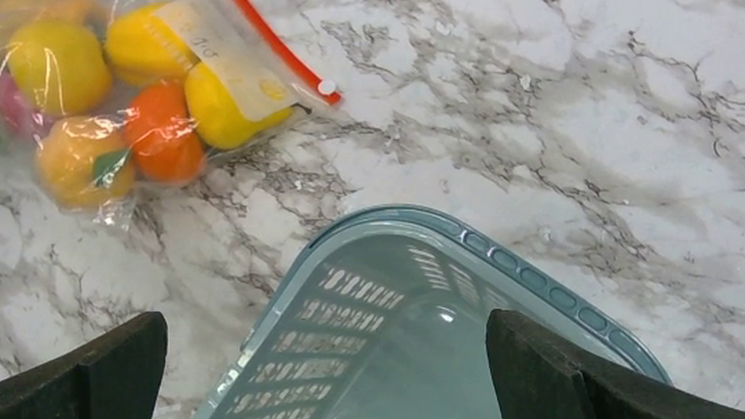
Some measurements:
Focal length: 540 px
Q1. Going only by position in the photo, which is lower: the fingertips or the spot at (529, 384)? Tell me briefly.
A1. The spot at (529, 384) is lower in the photo.

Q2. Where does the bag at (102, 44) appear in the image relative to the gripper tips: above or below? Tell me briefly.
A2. The bag at (102, 44) appears above the gripper tips in the image.

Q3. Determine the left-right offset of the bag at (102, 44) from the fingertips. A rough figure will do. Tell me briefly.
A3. My estimate is 8 inches to the left.

